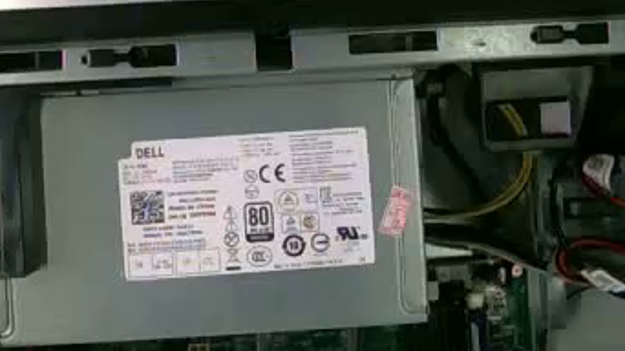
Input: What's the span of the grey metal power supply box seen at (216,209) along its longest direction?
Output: Judging from the image, the grey metal power supply box seen at (216,209) is about 11.4 centimetres long.
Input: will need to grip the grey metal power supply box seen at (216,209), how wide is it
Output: The physical width of the grey metal power supply box seen at (216,209) comes out to 7.6 centimetres.
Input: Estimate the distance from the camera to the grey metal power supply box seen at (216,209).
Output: The camera is separated from the grey metal power supply box seen at (216,209) by 22.4 centimetres.
